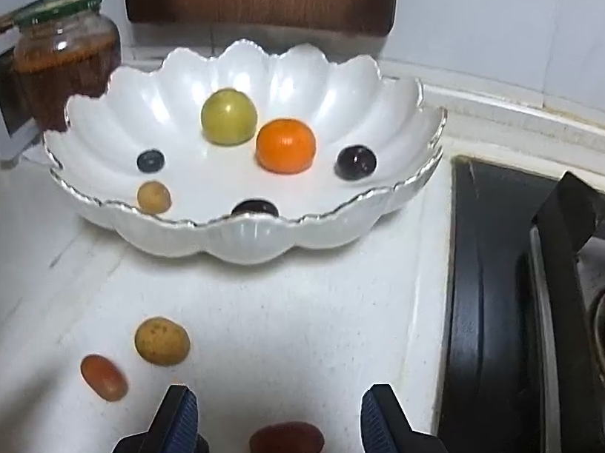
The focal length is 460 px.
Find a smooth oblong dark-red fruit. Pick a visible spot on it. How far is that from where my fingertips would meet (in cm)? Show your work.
Where the fingertips would meet: at (281, 398), depth ≈ 12.9 cm
Smooth oblong dark-red fruit: at (285, 442), depth ≈ 18.6 cm
Ahead = object depth - fingertip depth = 18.6 - 12.9 = 5.7 cm
Right of the fingertips ≈ 0.2 cm
Down from the fingertips ≈ 3.6 cm
Distance = sqrt(ahead^2 + right^2 + down^2) = sqrt(5.7^2 + 0.2^2 + 3.6^2) = 6.7 cm
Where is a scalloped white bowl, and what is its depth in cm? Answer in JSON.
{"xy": [347, 90], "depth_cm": 38.5}
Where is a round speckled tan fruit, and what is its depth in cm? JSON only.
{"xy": [162, 340], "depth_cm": 21.8}
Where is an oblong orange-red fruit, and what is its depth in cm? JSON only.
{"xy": [104, 377], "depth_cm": 21.2}
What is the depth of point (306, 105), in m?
0.40
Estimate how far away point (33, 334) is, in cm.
24.6
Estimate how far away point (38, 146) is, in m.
0.41
